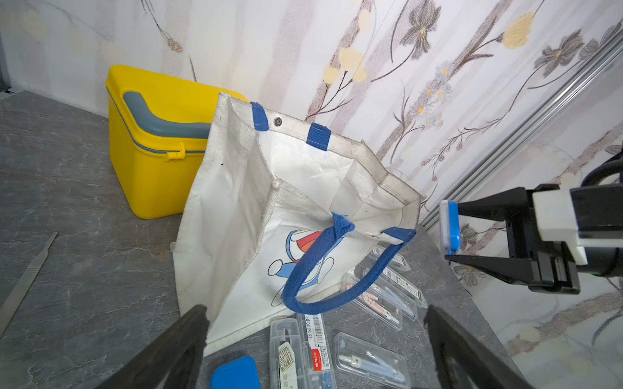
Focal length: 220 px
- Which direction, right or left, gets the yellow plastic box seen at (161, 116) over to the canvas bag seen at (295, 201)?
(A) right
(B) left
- A
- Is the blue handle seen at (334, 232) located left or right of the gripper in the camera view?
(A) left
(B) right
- B
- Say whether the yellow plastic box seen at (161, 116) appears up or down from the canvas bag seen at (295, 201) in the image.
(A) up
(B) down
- A
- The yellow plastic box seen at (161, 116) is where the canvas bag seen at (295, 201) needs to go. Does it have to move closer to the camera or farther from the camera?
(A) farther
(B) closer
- A
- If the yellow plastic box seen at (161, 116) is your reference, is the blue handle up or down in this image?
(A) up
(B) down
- B
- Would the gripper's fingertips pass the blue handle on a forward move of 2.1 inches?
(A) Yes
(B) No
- B
